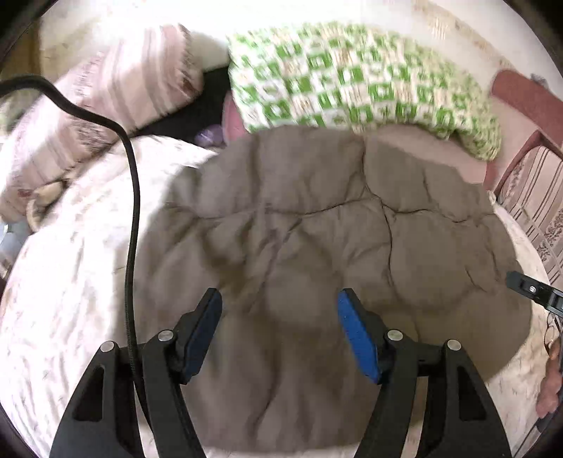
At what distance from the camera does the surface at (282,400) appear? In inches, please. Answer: Approximately 4.8in
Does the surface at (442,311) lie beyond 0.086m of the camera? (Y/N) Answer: Y
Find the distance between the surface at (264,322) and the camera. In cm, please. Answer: Approximately 15.1cm
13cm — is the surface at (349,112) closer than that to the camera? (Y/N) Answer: N
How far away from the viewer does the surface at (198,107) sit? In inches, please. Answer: Approximately 16.2in
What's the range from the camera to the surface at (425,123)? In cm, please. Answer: Approximately 29.1cm
